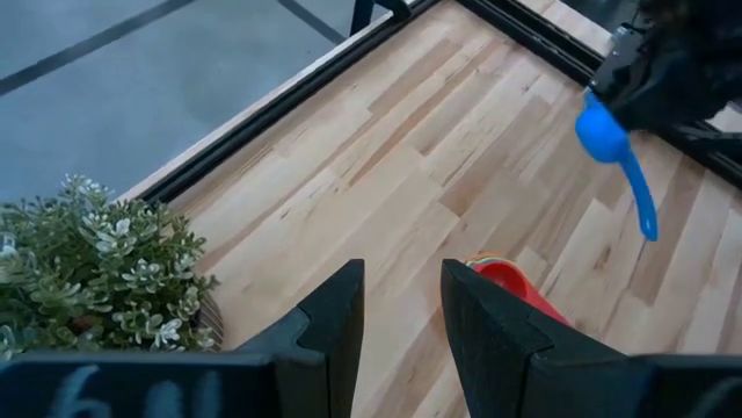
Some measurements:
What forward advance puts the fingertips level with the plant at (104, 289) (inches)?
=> It's 3.2 inches.
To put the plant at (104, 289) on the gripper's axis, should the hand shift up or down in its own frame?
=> It's down in the gripper's frame.
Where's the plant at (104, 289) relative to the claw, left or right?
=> Left, I think.
